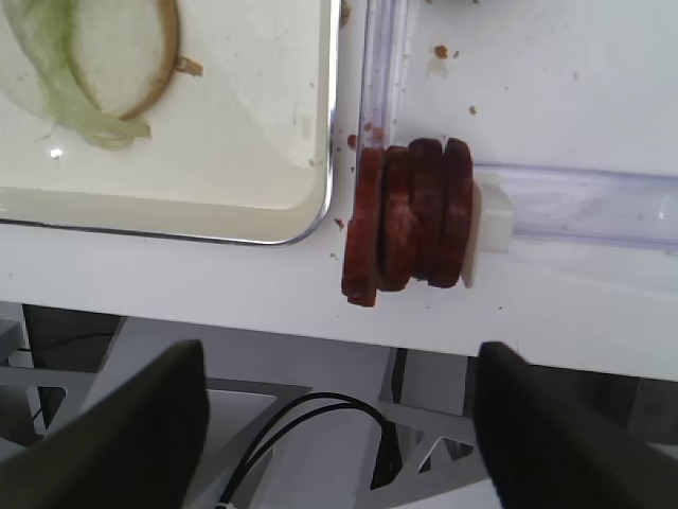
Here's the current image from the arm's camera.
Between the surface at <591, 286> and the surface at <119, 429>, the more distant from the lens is the surface at <591, 286>.
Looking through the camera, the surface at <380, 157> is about 7.6 in away.
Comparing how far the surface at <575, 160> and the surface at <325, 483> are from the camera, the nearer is the surface at <575, 160>.
